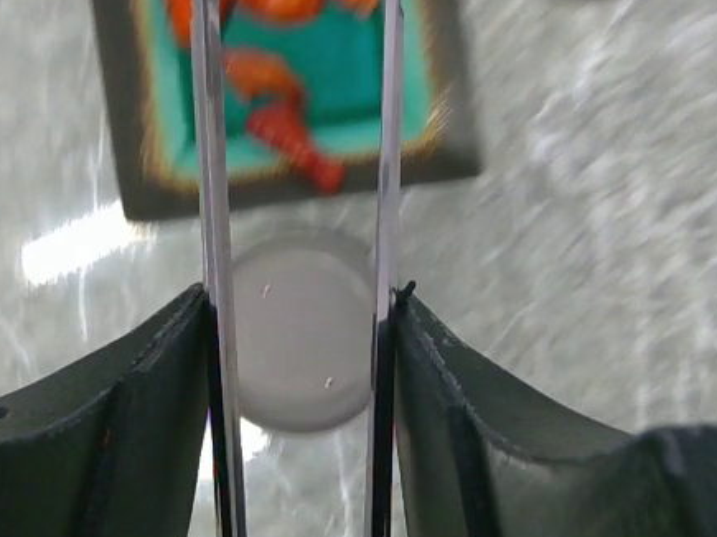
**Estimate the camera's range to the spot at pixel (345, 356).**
Somewhere near 38.2 centimetres.

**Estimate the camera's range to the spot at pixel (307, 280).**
Somewhere near 38.2 centimetres.

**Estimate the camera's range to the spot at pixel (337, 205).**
Somewhere near 38.7 centimetres.

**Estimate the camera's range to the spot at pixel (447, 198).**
Somewhere near 39.9 centimetres.

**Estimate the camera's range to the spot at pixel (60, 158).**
Somewhere near 35.8 centimetres.

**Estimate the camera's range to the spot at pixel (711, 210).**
Somewhere near 43.1 centimetres.

